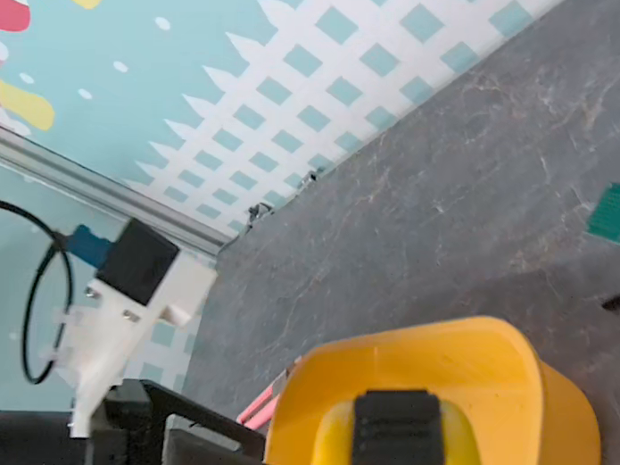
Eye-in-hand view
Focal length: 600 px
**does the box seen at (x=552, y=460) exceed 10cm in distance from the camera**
yes

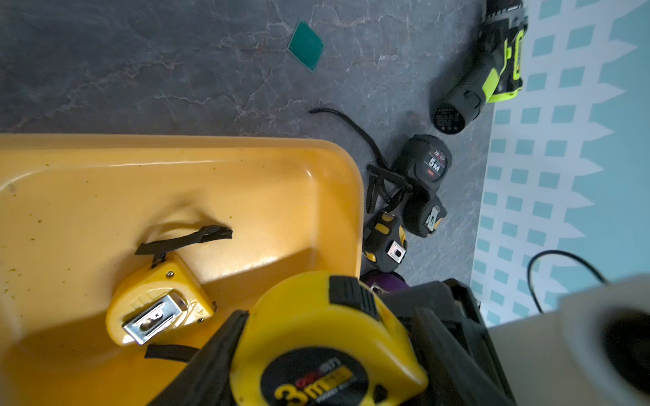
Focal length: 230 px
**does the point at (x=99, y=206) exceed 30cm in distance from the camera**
no

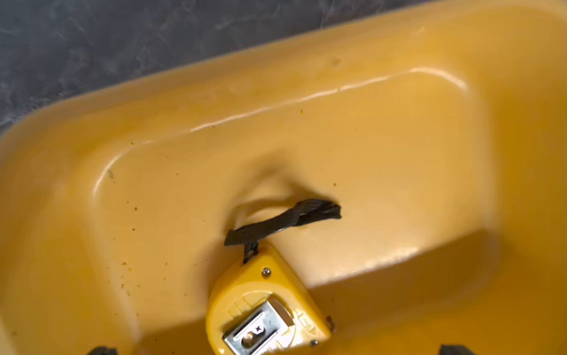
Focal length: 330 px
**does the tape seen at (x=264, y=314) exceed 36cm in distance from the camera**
no

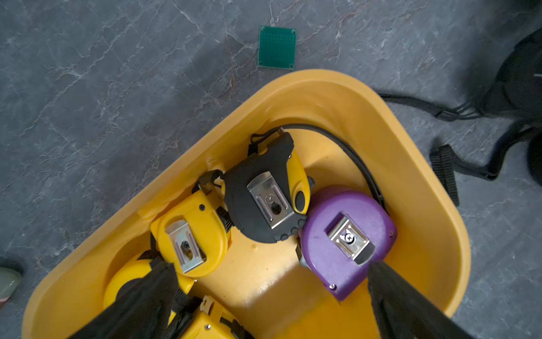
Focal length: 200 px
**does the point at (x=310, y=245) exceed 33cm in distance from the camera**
no

